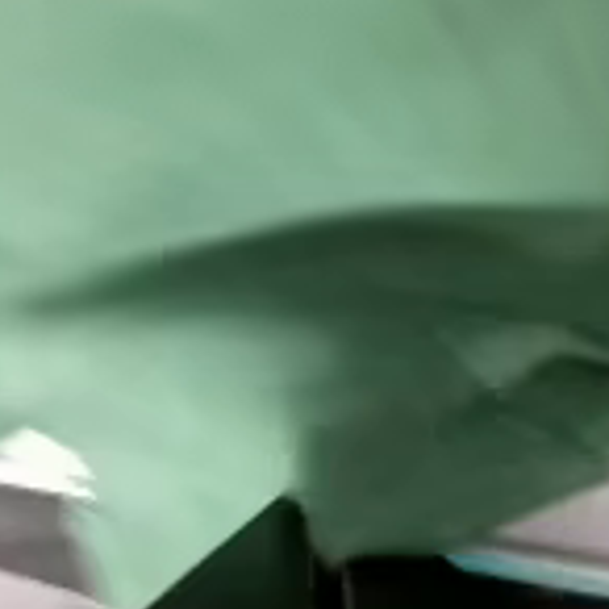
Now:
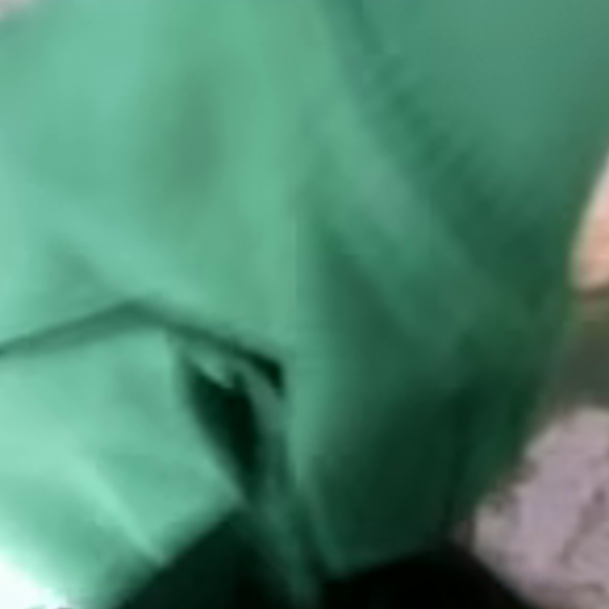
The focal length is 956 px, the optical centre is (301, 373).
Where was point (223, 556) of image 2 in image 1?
on the gripper
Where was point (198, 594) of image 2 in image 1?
on the gripper
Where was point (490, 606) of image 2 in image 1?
on the gripper
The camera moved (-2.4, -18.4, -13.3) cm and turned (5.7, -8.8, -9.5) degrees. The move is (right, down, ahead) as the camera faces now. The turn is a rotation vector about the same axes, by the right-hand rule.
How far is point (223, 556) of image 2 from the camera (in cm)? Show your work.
Match in image 1: it moves with the camera, so can't triangulate
Estimated depth ≈ 12.6 cm
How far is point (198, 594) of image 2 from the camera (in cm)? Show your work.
Match in image 1: it moves with the camera, so can't triangulate
Estimated depth ≈ 11.5 cm
